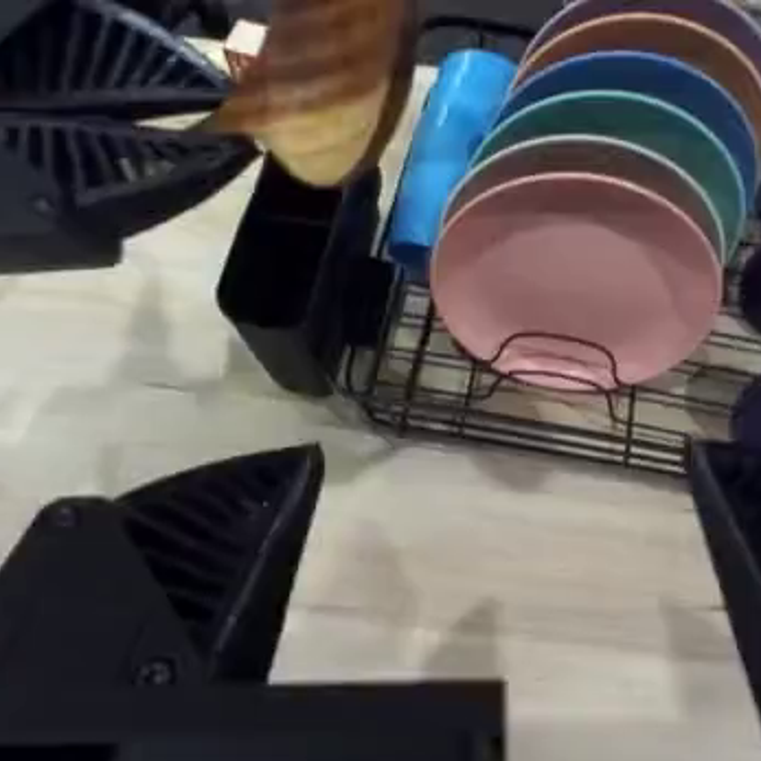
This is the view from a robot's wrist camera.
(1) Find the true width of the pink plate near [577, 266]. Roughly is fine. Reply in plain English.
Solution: Close to 174 mm.
